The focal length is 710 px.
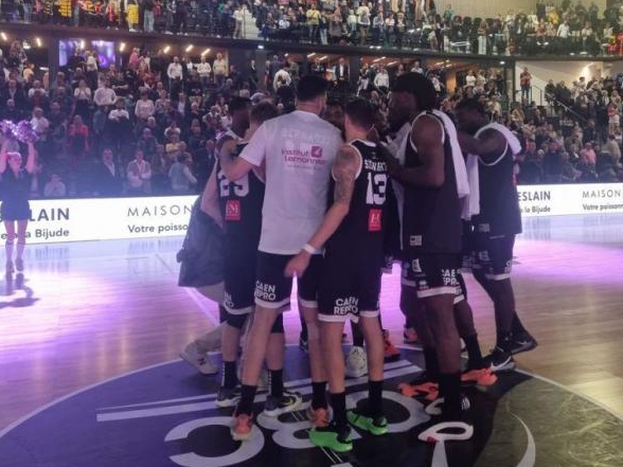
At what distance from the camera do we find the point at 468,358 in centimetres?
475

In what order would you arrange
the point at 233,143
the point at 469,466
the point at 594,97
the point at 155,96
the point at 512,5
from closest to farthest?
1. the point at 469,466
2. the point at 233,143
3. the point at 155,96
4. the point at 594,97
5. the point at 512,5

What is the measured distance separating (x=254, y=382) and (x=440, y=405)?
1166 mm

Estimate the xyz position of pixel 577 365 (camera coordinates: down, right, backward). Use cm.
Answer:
(94, 189, -496)

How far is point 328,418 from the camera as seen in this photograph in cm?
394

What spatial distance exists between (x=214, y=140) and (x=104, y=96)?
313cm

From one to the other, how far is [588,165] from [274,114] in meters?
16.9

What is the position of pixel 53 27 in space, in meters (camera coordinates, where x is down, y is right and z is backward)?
(-5.79, -7.22, -20.02)

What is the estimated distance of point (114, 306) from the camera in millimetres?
7417

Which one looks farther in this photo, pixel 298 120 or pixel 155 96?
pixel 155 96

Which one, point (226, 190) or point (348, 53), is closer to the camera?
point (226, 190)

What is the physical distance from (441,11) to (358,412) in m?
27.6

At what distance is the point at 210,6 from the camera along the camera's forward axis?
21737 mm

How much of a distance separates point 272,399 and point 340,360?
0.68m

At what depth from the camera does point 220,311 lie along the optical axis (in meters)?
5.21

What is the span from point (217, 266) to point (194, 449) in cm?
142

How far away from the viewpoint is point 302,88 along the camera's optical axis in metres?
3.82

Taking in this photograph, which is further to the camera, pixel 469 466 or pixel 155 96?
pixel 155 96

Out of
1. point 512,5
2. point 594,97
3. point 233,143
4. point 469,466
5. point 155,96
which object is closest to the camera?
point 469,466

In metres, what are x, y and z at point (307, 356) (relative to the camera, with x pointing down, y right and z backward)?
(0.94, -0.03, -5.40)

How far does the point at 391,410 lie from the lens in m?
4.19

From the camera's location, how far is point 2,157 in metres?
8.98

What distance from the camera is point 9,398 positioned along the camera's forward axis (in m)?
4.51
